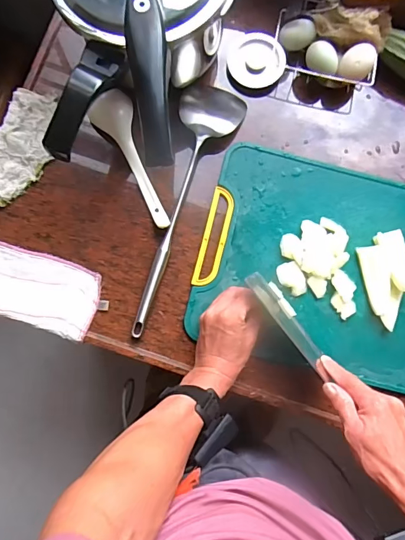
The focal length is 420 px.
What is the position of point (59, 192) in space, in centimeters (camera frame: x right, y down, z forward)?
(-20.5, -11.1, 59.9)

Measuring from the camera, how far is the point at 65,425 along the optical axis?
1.244 m

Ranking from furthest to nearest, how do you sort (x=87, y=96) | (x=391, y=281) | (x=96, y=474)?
(x=391, y=281) > (x=87, y=96) > (x=96, y=474)

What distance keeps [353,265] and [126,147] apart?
0.365 meters

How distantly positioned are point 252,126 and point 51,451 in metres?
1.107

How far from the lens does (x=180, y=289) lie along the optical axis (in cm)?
59.0

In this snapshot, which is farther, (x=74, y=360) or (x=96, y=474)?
(x=74, y=360)

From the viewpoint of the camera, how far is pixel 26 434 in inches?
50.35

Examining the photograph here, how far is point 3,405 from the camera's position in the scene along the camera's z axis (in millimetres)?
1310

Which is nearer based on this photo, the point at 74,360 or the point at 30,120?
the point at 30,120

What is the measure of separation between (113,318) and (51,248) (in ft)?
0.438

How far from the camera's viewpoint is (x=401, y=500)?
1.355 feet

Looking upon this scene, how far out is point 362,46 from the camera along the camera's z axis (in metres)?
0.586

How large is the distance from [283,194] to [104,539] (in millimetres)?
474

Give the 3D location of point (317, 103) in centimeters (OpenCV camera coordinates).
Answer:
(18.9, -27.5, 68.5)

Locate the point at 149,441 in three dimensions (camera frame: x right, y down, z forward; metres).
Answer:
(-0.050, 0.161, 0.392)

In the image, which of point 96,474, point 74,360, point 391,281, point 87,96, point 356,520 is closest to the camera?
point 96,474

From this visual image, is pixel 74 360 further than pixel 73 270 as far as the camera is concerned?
Yes

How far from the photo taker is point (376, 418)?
44.4 cm

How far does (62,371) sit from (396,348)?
39.37 inches

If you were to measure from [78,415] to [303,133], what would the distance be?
1032mm

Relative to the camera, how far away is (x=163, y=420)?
0.424 m

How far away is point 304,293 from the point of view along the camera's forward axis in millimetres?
588
